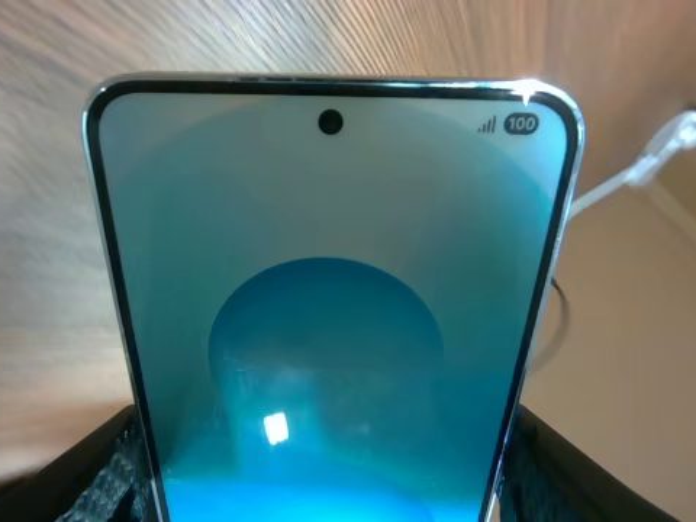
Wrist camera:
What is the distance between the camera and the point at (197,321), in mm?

It's roughly 78 millimeters from the lens.

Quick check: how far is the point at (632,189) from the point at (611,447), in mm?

Around 446 millimeters.

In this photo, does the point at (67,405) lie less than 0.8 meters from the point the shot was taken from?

Yes.

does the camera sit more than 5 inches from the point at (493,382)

No.

